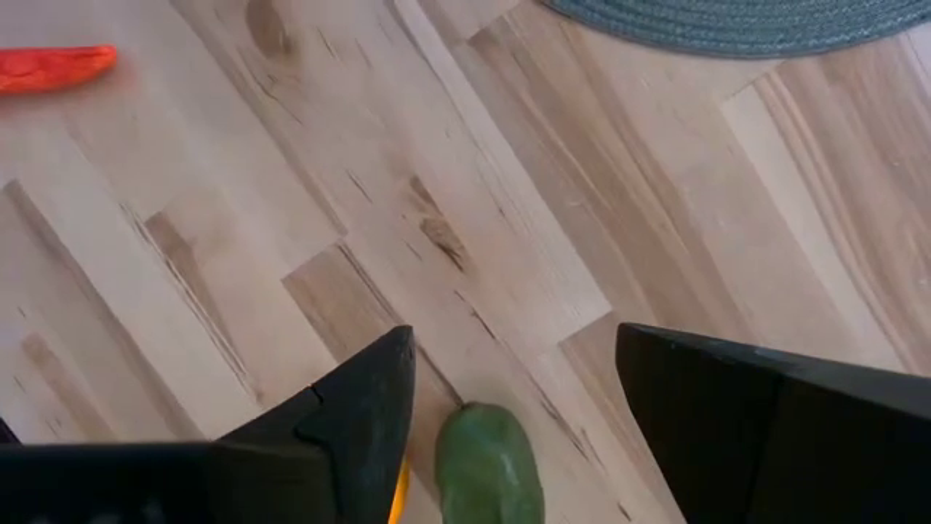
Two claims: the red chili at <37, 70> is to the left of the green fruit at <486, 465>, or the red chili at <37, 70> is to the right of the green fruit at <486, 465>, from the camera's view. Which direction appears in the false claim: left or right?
right
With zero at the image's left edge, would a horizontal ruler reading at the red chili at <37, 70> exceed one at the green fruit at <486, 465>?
no
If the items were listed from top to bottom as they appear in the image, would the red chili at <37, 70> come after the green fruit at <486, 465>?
no
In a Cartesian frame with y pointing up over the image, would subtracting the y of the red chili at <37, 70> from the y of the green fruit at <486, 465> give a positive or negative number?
negative
